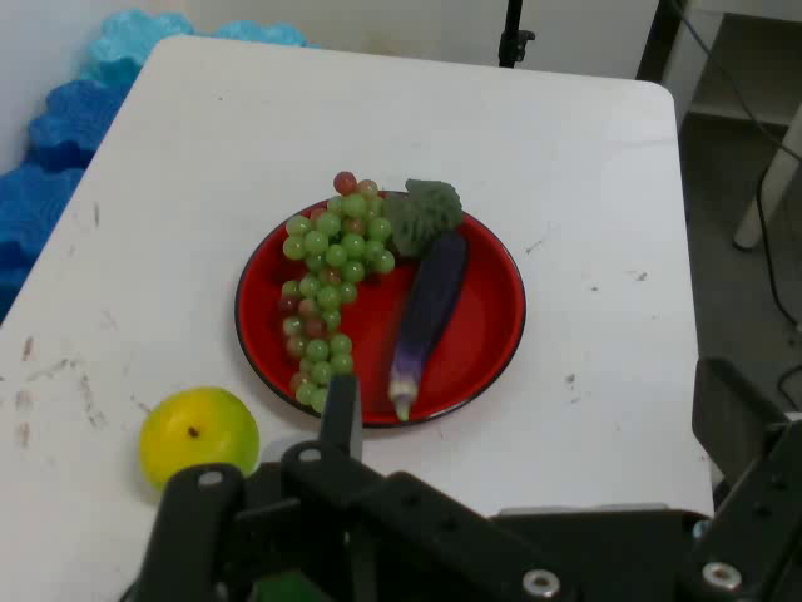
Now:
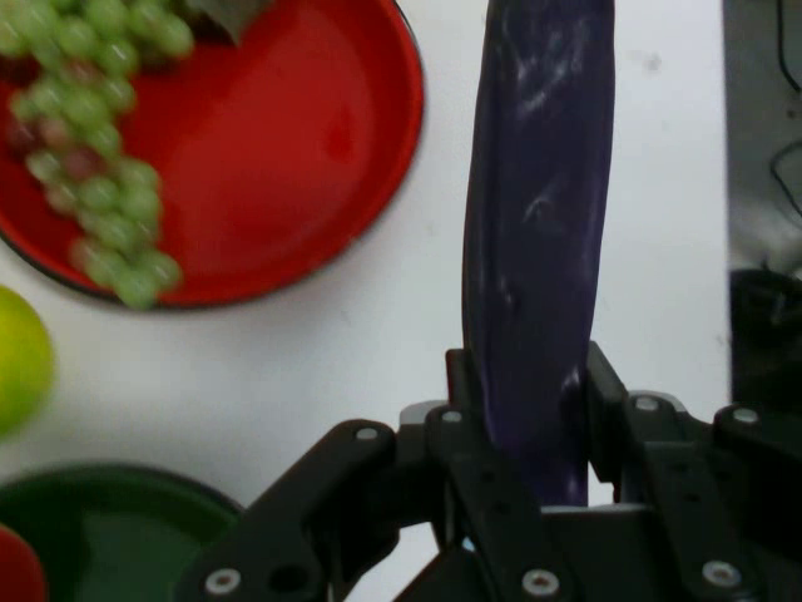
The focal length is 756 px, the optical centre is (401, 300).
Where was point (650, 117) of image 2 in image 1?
[641, 311]
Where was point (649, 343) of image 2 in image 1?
[651, 456]
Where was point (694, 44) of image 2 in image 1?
[669, 266]
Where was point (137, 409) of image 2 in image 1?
hidden
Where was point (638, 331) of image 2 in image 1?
[642, 448]
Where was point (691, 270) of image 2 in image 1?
[677, 409]
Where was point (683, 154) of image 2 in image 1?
[666, 335]
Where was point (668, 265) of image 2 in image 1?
[660, 405]
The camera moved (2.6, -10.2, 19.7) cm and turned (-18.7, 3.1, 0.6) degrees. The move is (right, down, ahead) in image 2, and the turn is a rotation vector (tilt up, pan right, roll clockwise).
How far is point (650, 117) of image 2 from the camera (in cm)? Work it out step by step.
Same point in image 1: (641, 311)
Lens distortion: small
Corrected for the turn = (641, 311) rotated by (18.7, -3.1, -0.6) degrees = (606, 56)
Shift in y = 56 - 117 = -61 px
Pixels from centre = 56 - 300 = -244 px
Depth = (focal length * move down - pixels from centre * move ahead) / shift = (756 * (-10.2) - (-244) * 19.7) / (-61) = (-7711.2 - (-4806.8)) / (-61) = -2904.4 / (-61) = 47.6 cm
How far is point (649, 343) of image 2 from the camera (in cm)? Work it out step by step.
Same point in image 1: (651, 456)
Lens distortion: small
Corrected for the turn = (651, 456) rotated by (18.7, -3.1, -0.6) degrees = (604, 204)
Shift in y = 204 - 343 = -139 px
Pixels from centre = 204 - 300 = -96 px
Depth = (focal length * move down - pixels from centre * move ahead) / shift = (756 * (-10.2) - (-96) * 19.7) / (-139) = (-7711.2 - (-1891.2)) / (-139) = -5820 / (-139) = 41.9 cm
